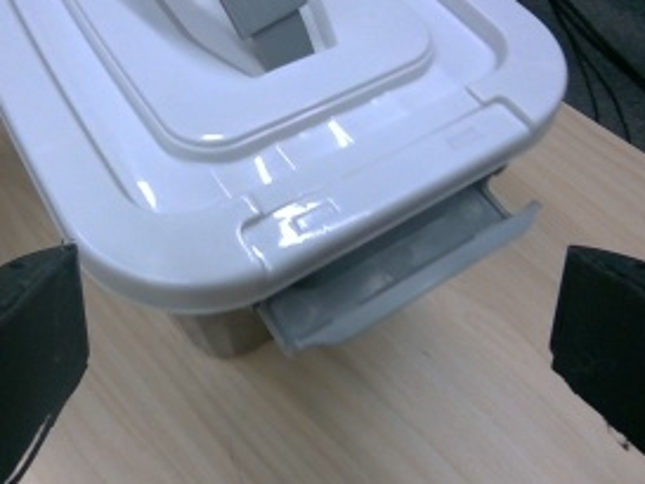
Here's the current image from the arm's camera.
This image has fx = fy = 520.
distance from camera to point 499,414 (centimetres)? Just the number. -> 24.7
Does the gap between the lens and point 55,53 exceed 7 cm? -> Yes
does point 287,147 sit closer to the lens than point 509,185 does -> Yes
